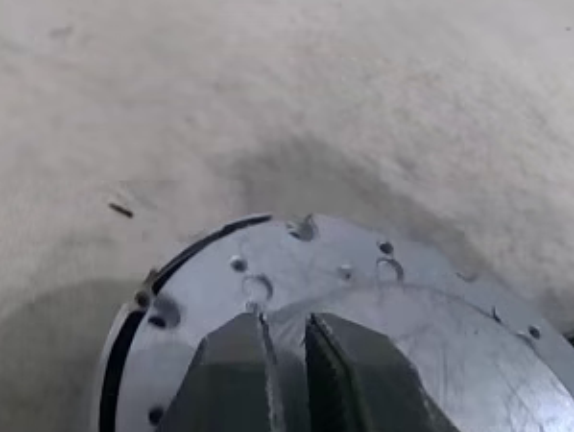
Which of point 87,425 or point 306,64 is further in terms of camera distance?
point 306,64

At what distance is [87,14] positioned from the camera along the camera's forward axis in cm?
21.0

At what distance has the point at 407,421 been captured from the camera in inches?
2.78

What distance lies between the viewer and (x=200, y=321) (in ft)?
0.372

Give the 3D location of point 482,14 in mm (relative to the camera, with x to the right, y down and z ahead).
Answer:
(88, -91, 353)

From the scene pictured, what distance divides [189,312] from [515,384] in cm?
5.3

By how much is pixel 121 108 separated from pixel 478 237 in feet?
0.386

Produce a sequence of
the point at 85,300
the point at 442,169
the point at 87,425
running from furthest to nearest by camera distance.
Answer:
the point at 442,169, the point at 85,300, the point at 87,425

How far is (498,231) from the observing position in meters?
0.246

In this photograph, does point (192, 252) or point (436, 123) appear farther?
point (436, 123)

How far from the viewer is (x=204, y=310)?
0.379 ft

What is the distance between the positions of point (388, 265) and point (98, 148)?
0.267ft

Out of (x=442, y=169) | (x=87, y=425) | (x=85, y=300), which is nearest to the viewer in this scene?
(x=87, y=425)

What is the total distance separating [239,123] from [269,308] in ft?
0.334

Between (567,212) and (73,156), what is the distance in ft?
0.605

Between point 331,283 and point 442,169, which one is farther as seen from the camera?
point 442,169

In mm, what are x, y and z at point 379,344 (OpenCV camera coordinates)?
(10, 15, 85)

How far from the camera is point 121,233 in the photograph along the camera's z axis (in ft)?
0.540

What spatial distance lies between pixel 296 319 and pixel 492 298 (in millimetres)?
42

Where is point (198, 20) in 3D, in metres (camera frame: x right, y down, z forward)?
(-0.028, -0.061, 0.235)

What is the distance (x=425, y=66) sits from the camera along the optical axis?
11.48 inches

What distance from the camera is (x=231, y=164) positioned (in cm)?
19.9

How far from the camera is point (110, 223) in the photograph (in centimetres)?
16.4
